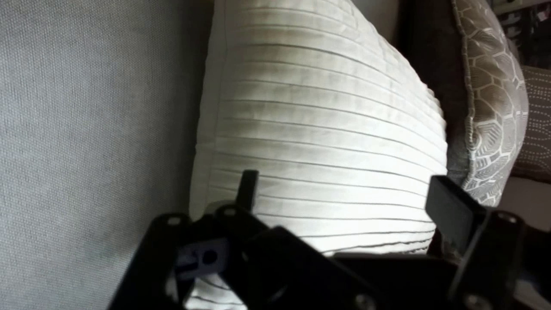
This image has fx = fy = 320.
1. Please report the distance between the lens and pixel column 243, row 86.
1: 21.9 cm 2: 13.0 cm
1
2. Is the cream-white pillow near column 319, row 129 or is the tan pillow near column 495, row 99 the farther one from the camera?
1: the tan pillow 2: the cream-white pillow
1
3. From where this photo was taken, how far away is pixel column 177, row 97?
1: 26.0 cm 2: 18.0 cm
1
4. Is the gap between the camera and pixel column 346, row 88 smaller than 10 cm?
1: No 2: Yes
1
5. Estimate the extra distance from the camera to pixel column 67, row 277 compared with pixel column 174, row 264.
1: 2.5 cm 2: 5.4 cm 3: 1.2 cm 4: 11.4 cm
4
6. Check whether the distance from the camera to pixel column 128, row 127 exceeds 30 cm.
1: No 2: Yes
1
7. Measure the cream-white pillow near column 319, row 129 to the tan pillow near column 495, row 99, straight line.
1: 27.4 cm 2: 14.6 cm
1
8. Depth reading at pixel column 32, row 291?
1: 36.1 cm 2: 10.2 cm 3: 19.1 cm
3
